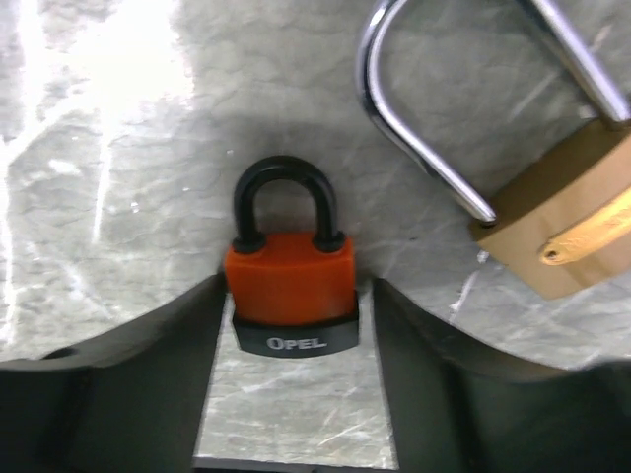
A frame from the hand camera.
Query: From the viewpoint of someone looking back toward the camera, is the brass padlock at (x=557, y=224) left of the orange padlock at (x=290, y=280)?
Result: yes
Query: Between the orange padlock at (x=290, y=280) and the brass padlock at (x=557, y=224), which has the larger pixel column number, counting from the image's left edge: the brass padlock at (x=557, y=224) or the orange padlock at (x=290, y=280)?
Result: the brass padlock
